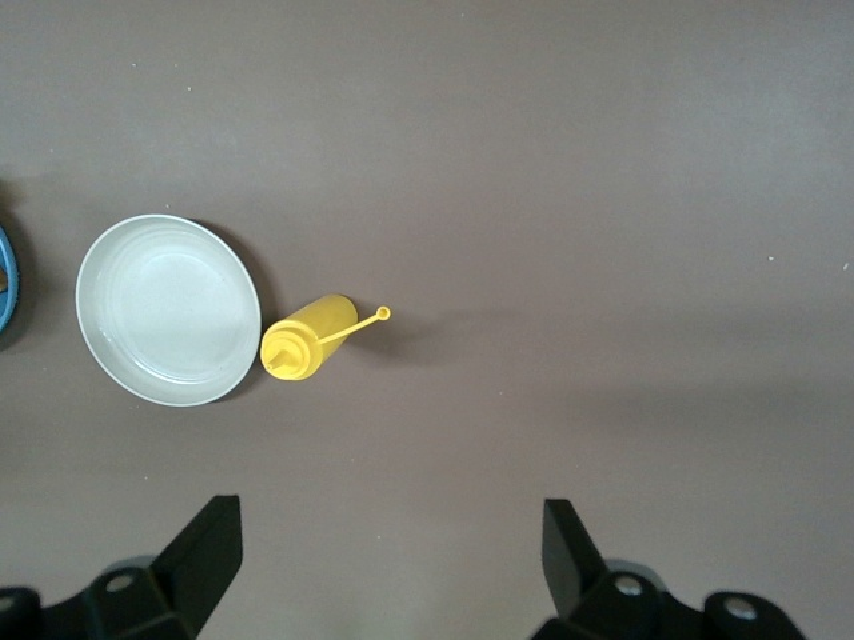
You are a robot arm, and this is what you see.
The gripper needs to line up with the yellow squeeze bottle at pixel 306,339; what side-to-side move does that take? 3.2 inches to the left
Operator here: in the gripper camera, should I jog up or down to aim at the yellow squeeze bottle at pixel 306,339? up
Determine the axial distance between the fingertips and the yellow squeeze bottle at pixel 306,339. ~9.0 inches
